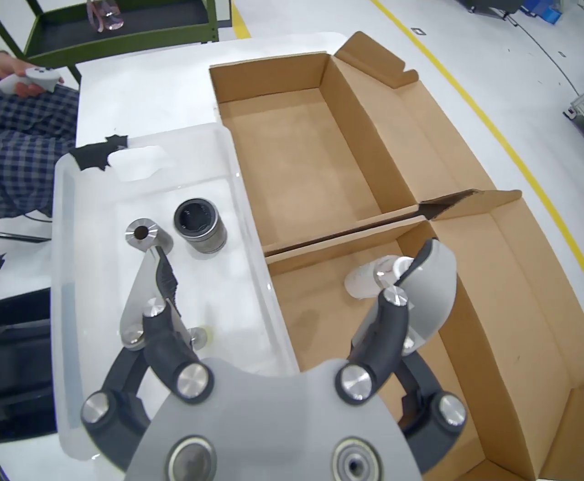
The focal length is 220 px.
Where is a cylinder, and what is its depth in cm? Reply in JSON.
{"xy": [197, 219], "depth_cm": 27.9}
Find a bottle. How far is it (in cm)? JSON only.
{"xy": [102, 12], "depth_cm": 71.0}
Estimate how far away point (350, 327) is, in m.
0.28
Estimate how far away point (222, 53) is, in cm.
45.8
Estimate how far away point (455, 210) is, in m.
0.27
